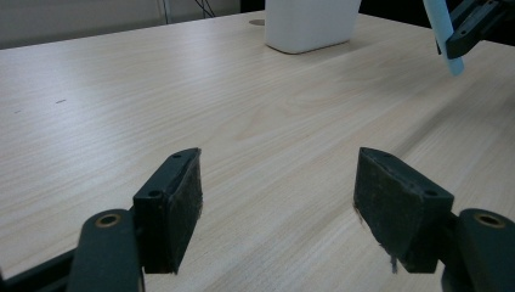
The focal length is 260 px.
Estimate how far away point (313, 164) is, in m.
0.199
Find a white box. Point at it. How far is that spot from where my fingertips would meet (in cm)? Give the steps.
Where the fingertips would meet: at (280, 163), depth ≈ 11.4 cm
White box: at (309, 23), depth ≈ 37.3 cm
Ahead = object depth − fingertip depth = 37.3 − 11.4 = 25.9 cm
Right of the fingertips ≈ 6.3 cm
Down from the fingertips ≈ -18.1 cm
Distance = √(ahead² + right² + down²) = √(25.9² + 6.3² + (-18.1)²) = 32.2 cm
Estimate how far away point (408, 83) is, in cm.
33.9
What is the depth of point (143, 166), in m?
0.190
